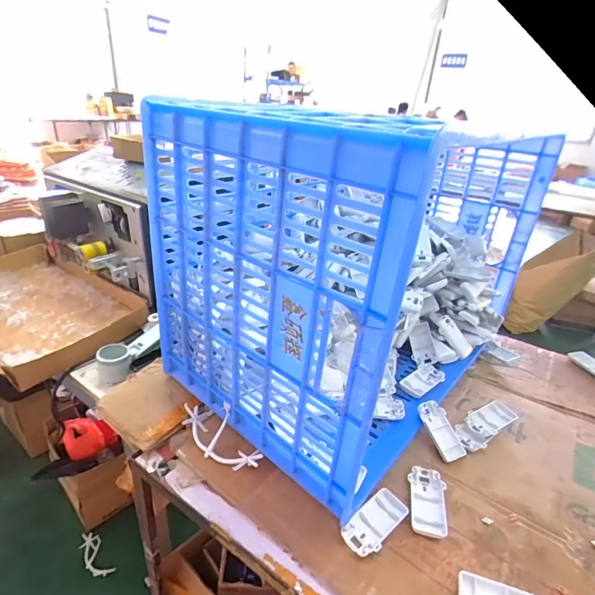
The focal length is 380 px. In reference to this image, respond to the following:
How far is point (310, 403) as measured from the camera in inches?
18.45

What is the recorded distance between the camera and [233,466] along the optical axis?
55.4 cm

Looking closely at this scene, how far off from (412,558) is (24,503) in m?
1.22

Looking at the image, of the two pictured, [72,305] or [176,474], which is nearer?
[176,474]

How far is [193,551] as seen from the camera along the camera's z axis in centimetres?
73.4

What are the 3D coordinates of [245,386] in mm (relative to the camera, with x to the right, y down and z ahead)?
(-75, 129, 550)

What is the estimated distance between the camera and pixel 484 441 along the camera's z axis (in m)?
0.61

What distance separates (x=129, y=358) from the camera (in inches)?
28.62

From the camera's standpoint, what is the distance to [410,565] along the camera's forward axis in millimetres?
468

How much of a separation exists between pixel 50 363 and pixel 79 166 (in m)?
0.53

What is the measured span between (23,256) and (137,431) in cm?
74.9

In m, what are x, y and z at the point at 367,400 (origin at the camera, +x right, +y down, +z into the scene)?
(0.073, 0.107, 0.398)

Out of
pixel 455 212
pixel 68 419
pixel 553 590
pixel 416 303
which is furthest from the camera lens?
pixel 68 419

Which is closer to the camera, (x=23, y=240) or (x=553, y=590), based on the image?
(x=553, y=590)

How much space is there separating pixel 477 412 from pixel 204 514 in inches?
18.31

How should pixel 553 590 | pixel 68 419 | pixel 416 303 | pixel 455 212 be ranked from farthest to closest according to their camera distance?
pixel 68 419, pixel 455 212, pixel 416 303, pixel 553 590

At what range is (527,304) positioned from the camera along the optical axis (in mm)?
1857

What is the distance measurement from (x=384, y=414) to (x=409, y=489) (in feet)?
0.39

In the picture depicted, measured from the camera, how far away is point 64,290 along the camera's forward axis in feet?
3.13

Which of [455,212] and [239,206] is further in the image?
[455,212]

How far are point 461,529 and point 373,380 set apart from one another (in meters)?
0.29

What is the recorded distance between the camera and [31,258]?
105.7 cm

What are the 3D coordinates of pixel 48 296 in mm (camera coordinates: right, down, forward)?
(-611, -4, 936)
